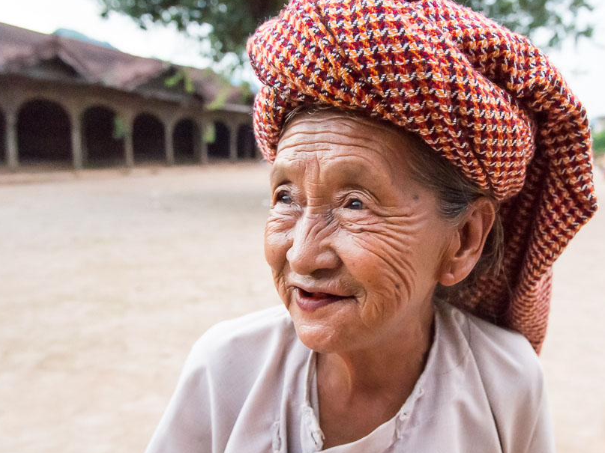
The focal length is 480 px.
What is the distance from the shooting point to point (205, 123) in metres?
26.1

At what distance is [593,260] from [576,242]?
1.66 metres

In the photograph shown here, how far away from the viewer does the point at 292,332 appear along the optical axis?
1379 mm

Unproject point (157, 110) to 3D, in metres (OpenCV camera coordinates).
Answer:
(-6.77, -5.46, 23.47)

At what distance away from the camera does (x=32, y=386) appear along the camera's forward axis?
10.9 ft

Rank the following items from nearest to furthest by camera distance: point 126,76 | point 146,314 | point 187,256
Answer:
point 146,314 → point 187,256 → point 126,76

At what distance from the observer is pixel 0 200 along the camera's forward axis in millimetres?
12858

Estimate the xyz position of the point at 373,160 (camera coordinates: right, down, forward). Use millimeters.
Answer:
(157, -144, 1051)

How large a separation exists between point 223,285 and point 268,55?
4.51 metres

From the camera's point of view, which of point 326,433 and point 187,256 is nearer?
point 326,433

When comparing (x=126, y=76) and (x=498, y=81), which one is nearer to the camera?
(x=498, y=81)

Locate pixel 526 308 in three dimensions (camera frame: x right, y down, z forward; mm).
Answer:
(681, 251, 1414)

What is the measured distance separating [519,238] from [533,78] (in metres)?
0.52

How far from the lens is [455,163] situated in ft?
3.58

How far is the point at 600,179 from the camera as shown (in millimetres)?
25774

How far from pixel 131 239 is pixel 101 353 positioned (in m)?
4.39

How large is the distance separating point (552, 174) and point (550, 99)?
215 millimetres

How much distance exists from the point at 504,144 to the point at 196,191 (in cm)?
1544

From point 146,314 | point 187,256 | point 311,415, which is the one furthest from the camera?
point 187,256

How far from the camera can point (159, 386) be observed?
10.8 feet

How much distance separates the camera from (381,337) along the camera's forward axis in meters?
1.13

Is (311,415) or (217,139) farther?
(217,139)

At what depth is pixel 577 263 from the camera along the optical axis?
21.8 ft
